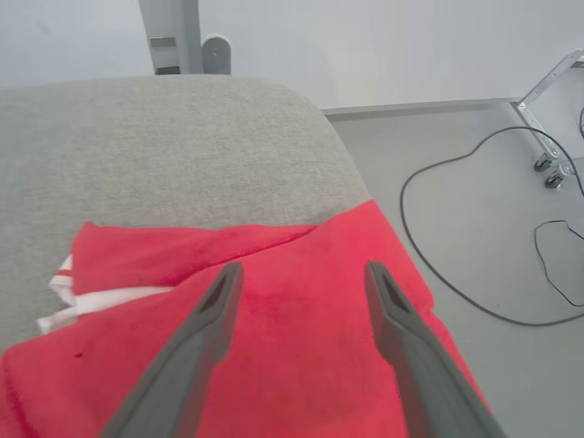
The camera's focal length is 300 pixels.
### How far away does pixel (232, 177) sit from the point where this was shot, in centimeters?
Roughly 26.0 centimeters.

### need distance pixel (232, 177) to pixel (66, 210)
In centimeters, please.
approx 12.2 centimeters

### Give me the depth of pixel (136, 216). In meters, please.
0.220 meters.

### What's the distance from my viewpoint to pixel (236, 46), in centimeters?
Close to 51.1 centimeters.

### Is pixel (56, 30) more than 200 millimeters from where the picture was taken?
Yes.

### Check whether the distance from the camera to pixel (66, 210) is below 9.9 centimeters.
No.

